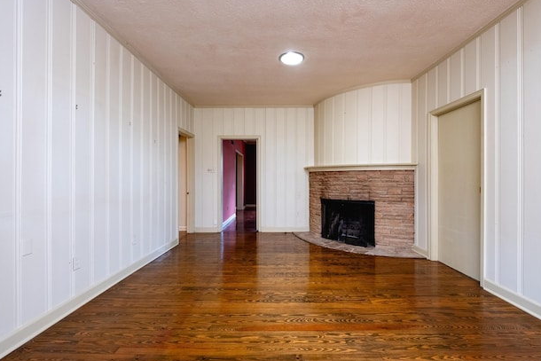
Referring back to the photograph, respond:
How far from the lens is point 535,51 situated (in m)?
2.02

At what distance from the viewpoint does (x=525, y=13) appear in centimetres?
209

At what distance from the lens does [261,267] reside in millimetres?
3239

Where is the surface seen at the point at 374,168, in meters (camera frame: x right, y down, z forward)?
(1.66, -0.20, 3.99)

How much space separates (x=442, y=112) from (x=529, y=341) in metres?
2.54

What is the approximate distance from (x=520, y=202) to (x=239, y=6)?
117 inches

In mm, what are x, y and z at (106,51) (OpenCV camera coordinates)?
(-1654, -1302, 2585)

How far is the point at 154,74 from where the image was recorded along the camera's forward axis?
357cm

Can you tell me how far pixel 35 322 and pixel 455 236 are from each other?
4.18 m

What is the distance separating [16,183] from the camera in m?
1.70

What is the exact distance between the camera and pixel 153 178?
11.8 feet

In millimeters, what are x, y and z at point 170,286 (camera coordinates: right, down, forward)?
(-1049, 1113, 2688)

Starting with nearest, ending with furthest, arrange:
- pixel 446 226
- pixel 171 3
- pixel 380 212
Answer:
pixel 171 3, pixel 446 226, pixel 380 212

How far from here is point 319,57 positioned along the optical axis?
3115mm

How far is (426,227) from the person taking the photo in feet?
11.6

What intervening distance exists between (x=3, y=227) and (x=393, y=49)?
3828mm

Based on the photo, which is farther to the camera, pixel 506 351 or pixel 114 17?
pixel 114 17

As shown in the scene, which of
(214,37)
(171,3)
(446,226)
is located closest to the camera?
(171,3)

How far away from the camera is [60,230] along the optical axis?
2.04 m

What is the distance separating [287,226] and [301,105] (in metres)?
2.56

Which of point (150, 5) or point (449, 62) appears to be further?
point (449, 62)

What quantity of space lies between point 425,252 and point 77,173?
166 inches

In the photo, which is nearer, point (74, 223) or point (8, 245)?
point (8, 245)
